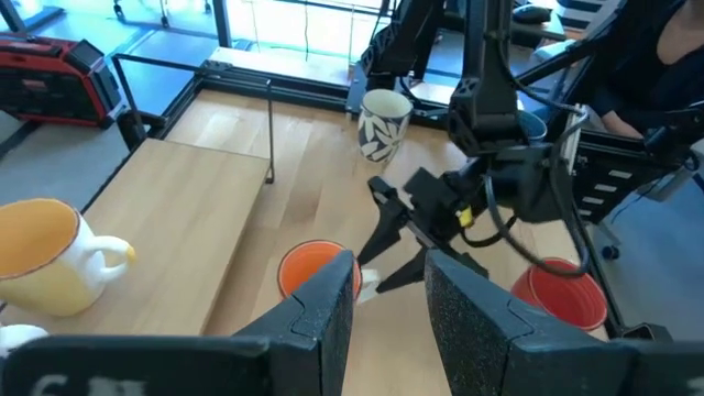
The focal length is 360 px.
Aligning the TCP with the cream mug at (55, 273) requires a shift to the left.
Distance from the claw tips to the white handle at (108, 243) is estimated at 32.8 centimeters.
In the gripper's camera frame, the direction toward the cream mug at (55, 273) is down.
